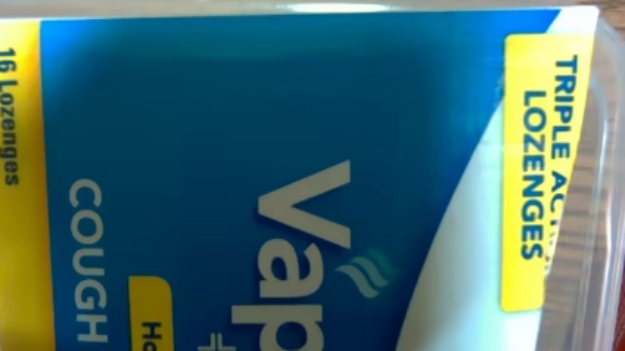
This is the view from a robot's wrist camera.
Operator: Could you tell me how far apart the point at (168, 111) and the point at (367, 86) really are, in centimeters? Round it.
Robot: 2
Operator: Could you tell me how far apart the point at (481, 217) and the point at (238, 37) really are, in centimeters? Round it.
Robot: 4
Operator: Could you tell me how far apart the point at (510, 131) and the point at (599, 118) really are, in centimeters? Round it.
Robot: 16
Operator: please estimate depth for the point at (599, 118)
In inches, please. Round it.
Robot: 8
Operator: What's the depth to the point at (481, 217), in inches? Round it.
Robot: 2
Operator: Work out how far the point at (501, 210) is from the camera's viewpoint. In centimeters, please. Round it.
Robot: 6
